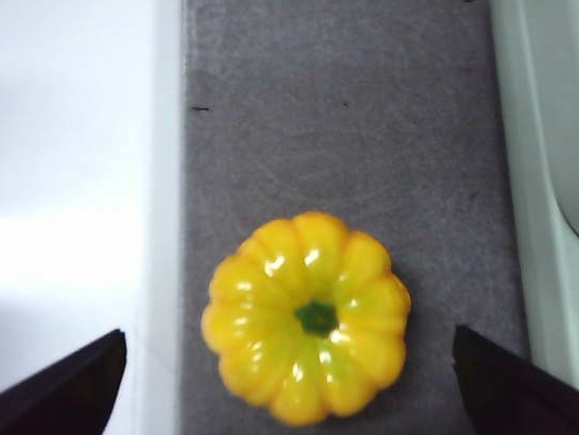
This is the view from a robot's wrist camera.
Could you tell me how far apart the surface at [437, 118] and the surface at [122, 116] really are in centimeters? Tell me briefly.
I get 15.8 centimeters.

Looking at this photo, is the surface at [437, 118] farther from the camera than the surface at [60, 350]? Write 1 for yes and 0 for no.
1

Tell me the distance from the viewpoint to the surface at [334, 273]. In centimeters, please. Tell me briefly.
Looks like 17.0 centimeters.

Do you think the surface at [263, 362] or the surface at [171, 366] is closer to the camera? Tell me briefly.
It looks like the surface at [263, 362] is nearer.

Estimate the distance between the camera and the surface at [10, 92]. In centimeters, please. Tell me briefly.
The surface at [10, 92] sits about 23.7 centimeters away.

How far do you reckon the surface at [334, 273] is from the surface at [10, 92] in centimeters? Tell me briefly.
Estimated: 18.5 centimeters.

